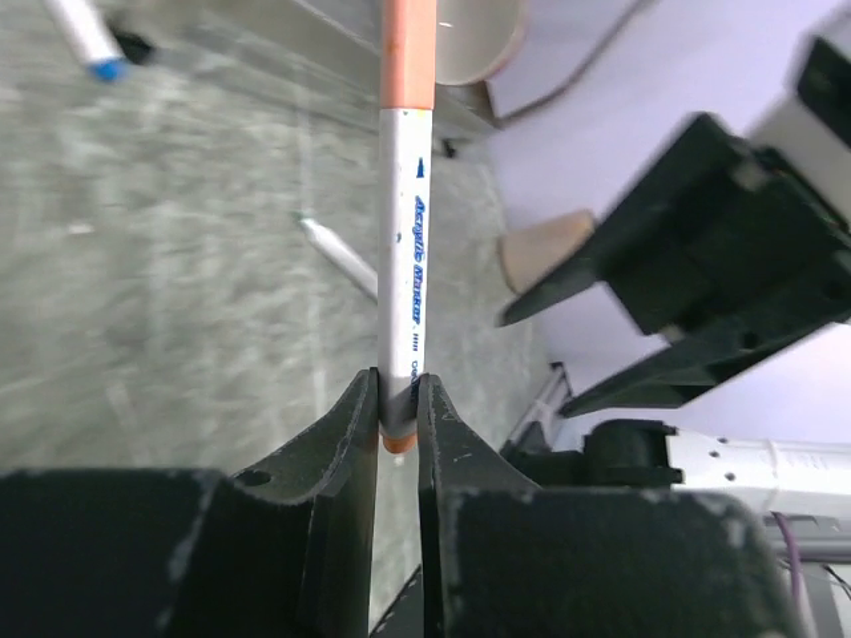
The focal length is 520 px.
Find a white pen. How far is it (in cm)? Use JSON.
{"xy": [77, 19], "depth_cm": 22.3}
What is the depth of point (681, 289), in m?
0.249
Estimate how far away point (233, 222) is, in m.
0.286
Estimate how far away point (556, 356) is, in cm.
79.8
